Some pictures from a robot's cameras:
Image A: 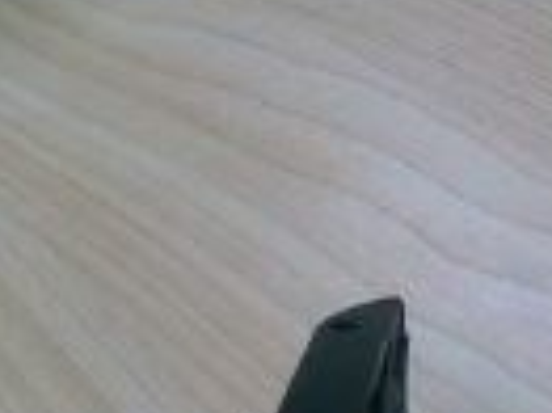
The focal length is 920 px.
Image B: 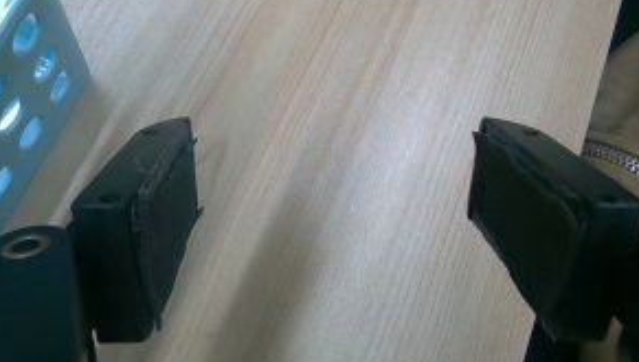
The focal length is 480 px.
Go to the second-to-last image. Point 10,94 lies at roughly 26.6 cm from the camera.
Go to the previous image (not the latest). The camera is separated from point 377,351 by 8.8 cm.
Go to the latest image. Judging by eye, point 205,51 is 16.3 cm from the camera.
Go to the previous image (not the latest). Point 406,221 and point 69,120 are 9.8 cm apart.
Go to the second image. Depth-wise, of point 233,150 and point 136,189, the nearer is point 136,189.
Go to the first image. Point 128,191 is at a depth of 23.0 cm.
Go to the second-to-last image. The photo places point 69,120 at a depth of 25.3 cm.
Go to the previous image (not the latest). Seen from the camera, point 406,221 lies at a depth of 20.0 cm.
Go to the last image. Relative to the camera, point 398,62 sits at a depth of 17.9 cm.
